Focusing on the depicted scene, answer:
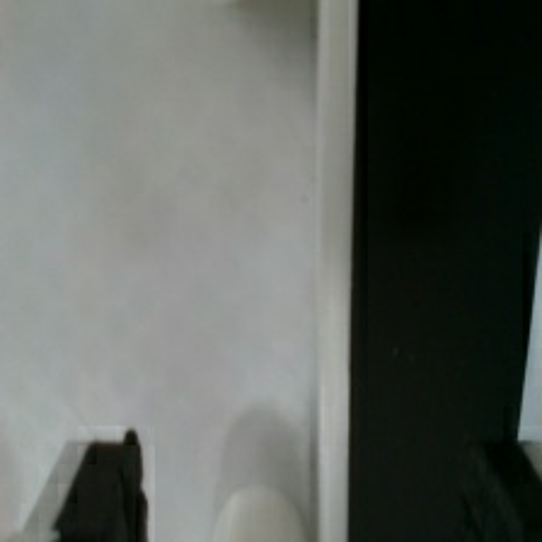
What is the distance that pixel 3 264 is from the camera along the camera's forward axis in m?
0.113

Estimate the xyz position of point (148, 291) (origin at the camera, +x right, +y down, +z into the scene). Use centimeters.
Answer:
(-3.7, 0.4, 11.3)

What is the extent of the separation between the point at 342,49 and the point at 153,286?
0.065 meters

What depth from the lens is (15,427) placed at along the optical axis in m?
0.124

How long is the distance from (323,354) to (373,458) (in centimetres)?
2.8

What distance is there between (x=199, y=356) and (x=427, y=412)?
2.81 inches

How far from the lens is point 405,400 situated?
0.392 feet

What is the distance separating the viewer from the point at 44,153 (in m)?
0.106

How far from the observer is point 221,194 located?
0.106m

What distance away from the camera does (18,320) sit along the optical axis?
0.117 m

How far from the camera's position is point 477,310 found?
11.2cm

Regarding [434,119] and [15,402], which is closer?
[434,119]

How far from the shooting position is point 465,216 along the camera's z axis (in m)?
0.107

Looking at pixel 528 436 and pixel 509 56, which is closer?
pixel 509 56

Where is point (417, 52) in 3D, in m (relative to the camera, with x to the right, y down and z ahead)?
(0.036, -0.031, 0.098)

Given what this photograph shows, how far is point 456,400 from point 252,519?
0.220 ft

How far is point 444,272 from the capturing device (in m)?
0.110

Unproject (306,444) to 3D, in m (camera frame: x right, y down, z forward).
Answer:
(0.010, 0.031, 0.120)

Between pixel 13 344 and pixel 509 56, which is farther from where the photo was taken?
pixel 13 344

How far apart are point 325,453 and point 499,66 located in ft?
0.257

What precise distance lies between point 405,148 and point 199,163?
0.056 metres
